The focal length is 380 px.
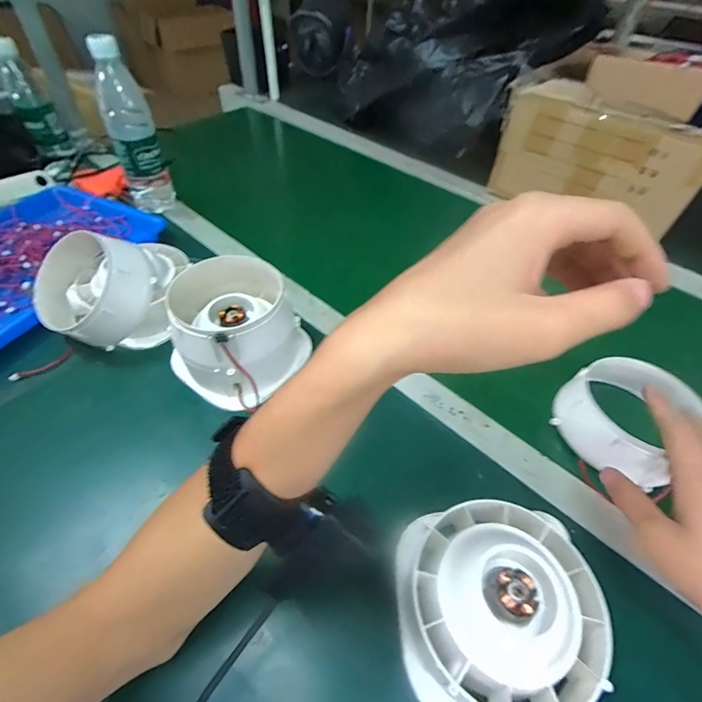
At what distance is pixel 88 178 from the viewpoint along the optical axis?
0.661 m

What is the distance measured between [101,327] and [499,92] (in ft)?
2.184

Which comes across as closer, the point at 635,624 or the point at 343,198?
the point at 635,624

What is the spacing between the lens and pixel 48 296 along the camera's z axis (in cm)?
44.2

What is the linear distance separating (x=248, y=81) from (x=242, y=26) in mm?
140

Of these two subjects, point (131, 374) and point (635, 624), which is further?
point (131, 374)

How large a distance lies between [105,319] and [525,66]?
0.679m

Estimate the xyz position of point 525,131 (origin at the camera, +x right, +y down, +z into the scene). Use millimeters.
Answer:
(272, -342, 598)

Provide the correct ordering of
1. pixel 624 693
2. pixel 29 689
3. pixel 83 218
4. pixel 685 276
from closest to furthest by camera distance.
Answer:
pixel 29 689 < pixel 624 693 < pixel 685 276 < pixel 83 218

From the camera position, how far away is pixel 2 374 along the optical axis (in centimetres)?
43.1

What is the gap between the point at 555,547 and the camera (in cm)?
28.6

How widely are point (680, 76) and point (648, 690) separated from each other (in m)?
0.789

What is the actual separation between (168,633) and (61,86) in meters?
0.978

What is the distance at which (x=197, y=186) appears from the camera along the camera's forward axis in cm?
81.0

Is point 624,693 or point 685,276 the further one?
point 685,276

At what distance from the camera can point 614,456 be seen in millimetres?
352

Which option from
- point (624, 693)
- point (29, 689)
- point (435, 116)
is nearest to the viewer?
point (29, 689)

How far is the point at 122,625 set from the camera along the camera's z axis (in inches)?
8.47

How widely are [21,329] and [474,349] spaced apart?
525 mm

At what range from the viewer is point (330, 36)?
39.96 inches

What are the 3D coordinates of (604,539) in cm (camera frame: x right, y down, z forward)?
(20.2, 15.0, 30.7)

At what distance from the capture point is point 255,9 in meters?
0.876

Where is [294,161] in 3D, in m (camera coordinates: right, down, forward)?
(-0.160, -0.538, 1.090)
